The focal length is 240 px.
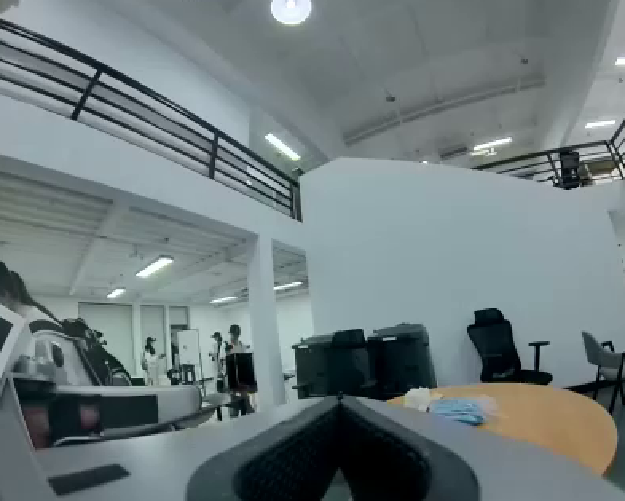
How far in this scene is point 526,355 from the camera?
1733mm

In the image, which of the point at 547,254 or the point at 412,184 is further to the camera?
the point at 412,184

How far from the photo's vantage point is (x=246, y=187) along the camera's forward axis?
321.9 cm

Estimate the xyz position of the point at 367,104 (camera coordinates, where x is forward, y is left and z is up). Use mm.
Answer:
(5288, -1230, 3528)

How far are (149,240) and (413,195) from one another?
3494 mm

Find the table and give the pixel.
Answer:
(565, 420)

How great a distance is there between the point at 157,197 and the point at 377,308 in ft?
8.432

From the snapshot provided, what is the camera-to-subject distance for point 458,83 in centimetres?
439.1

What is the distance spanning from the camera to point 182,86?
273.7 centimetres

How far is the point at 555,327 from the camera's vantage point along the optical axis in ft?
5.378

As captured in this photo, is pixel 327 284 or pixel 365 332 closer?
pixel 365 332

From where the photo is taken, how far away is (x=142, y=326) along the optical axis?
5.339m

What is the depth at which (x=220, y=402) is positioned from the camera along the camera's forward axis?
1.949 meters

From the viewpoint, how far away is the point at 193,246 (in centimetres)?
348.2

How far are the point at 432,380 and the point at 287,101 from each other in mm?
5014

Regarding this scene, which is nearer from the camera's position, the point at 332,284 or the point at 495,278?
the point at 495,278

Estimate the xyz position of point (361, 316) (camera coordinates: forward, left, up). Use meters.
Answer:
(2.829, -0.592, -0.815)

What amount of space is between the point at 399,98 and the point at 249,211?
472.5 centimetres
